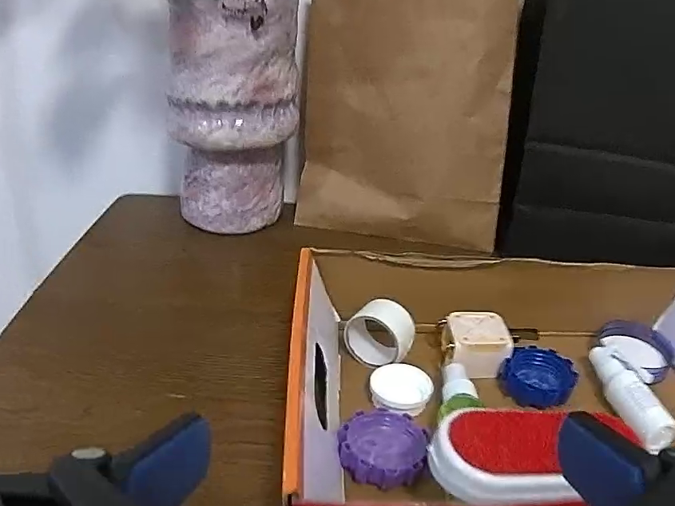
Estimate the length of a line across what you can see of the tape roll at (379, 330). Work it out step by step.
Physical size ≈ 5.2 cm
Edge pixels: (353, 357), (408, 313)
Size in pixels = √((408 − 353)² + (357 − 313)²) = 70 px
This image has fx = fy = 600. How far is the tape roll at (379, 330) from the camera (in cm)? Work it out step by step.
Distance from the camera = focal length × physical size / size in pixels = 600 × 5.2 / 70 = 44.6 cm
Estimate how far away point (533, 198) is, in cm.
56.8
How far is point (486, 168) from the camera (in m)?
0.581
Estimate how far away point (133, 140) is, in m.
0.655
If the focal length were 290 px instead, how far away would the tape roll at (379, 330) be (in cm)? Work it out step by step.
Distance from the camera = focal length × physical size / size in pixels = 290 × 5.2 / 70 = 21.5 cm
